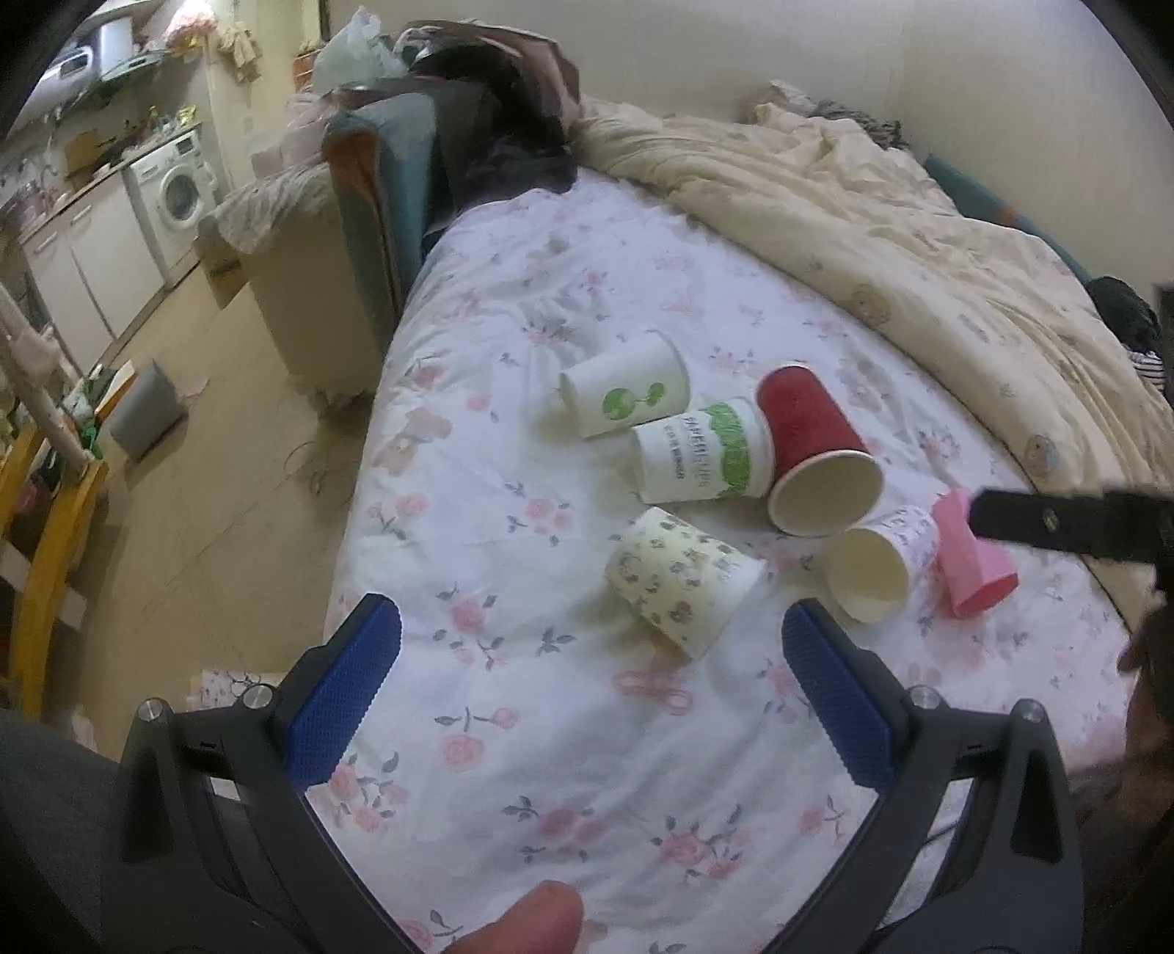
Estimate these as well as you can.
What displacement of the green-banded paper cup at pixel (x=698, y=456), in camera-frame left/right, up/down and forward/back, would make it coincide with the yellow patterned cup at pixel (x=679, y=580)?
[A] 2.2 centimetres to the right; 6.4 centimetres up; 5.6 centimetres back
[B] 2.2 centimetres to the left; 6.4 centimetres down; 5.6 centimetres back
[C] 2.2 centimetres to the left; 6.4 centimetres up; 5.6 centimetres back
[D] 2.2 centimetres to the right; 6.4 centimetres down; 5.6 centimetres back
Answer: B
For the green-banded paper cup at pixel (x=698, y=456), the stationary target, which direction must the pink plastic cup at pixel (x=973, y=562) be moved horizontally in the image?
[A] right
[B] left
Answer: B
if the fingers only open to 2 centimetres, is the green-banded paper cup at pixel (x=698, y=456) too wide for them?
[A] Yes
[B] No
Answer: A
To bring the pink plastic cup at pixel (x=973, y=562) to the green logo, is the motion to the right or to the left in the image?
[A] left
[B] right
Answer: A
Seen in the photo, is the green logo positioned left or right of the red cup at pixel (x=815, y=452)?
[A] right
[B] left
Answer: B
